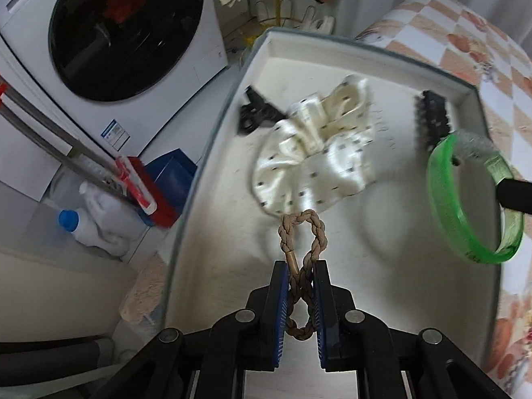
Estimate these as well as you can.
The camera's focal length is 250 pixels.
### If this photo were rotated a full 360 degrees, would the cream dotted scrunchie end up to the right or left of the black scalloped hair clip? Format: JSON
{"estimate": "left"}

### If we keep only the pixel columns to the right of the cream dotted scrunchie's center, is the black scalloped hair clip's center kept? Format: JSON
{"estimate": "yes"}

